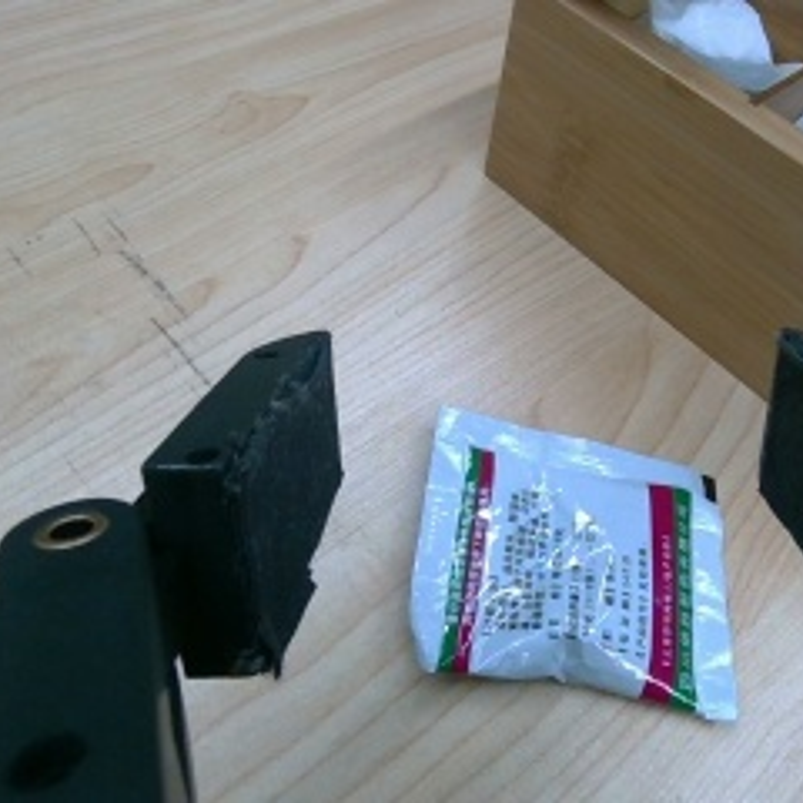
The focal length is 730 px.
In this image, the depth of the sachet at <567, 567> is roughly 17.9 centimetres.
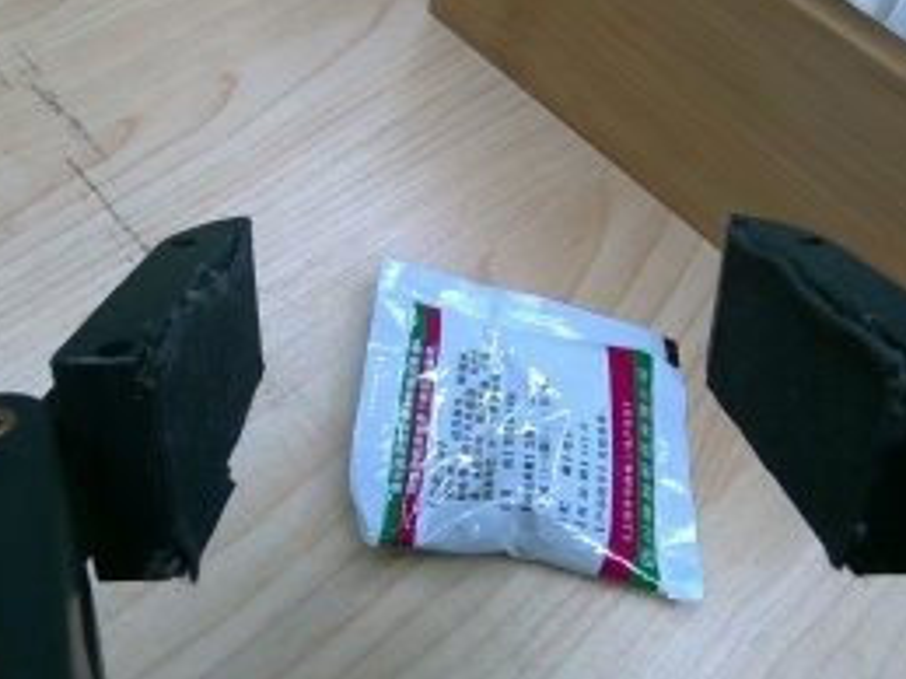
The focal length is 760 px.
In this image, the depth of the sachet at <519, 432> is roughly 17.3 centimetres.
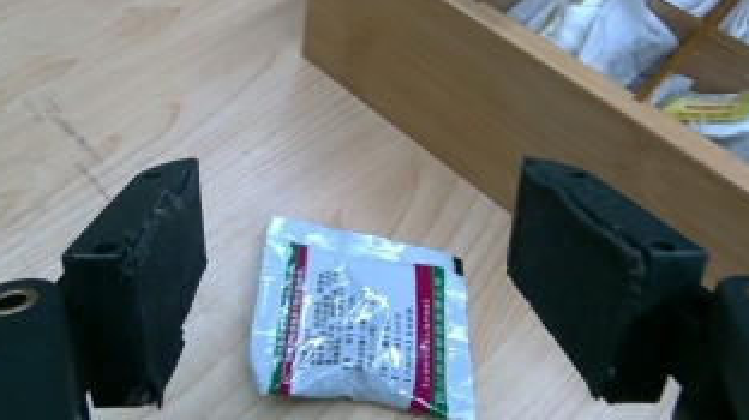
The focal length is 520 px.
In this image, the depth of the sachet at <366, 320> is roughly 19.0 centimetres.
